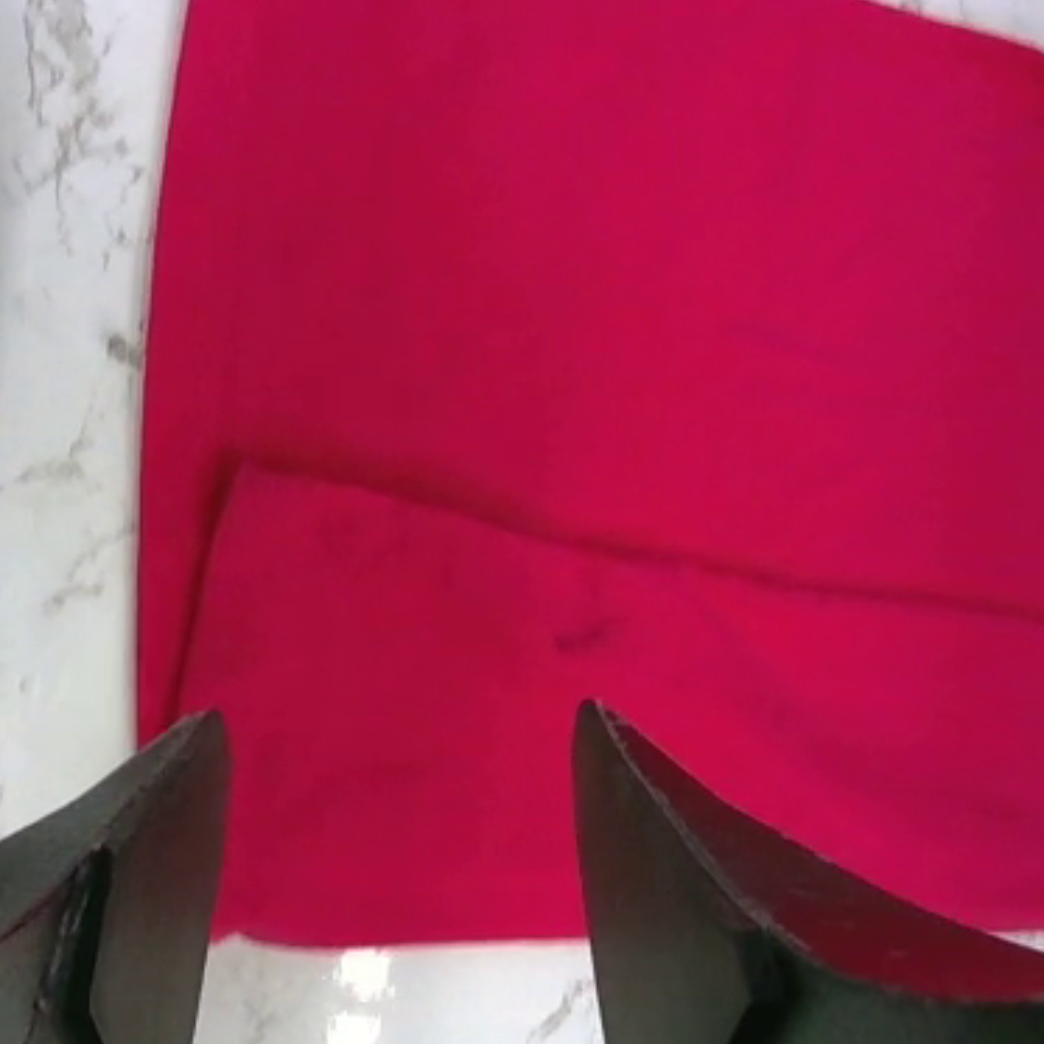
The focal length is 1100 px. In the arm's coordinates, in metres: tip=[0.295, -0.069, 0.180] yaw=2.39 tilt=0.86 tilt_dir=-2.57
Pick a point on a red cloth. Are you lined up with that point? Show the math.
Red cloth: pixel (600, 247)
Where the gripper would land if lowered straight down: (242, 642)
Gap right in the image ≈ 0.107 m
Gap up in the image ≈ 0.117 m
Image right, in the arm's axes = (cos(yaw), sin(yaw)) = (cos(2.39), sin(2.39)) = (-0.731, 0.683)
Image up, in the arm's axes = (-sin(yaw), cos(yaw)) = (-0.683, -0.731)
Move = gap right × image right + gap up × image up = 0.107 × (-0.731, 0.683) + 0.117 × (-0.683, -0.731) = (-0.158, -0.012) m
New position = tip + move = (0.295, -0.069) + (-0.158, -0.012) = (0.137, -0.081) m
Distance to move = √((-0.158)² + (-0.012)²) = 0.158 m
Lined up (within 0.02 m)? 0.158 ≥ 0.02, so no
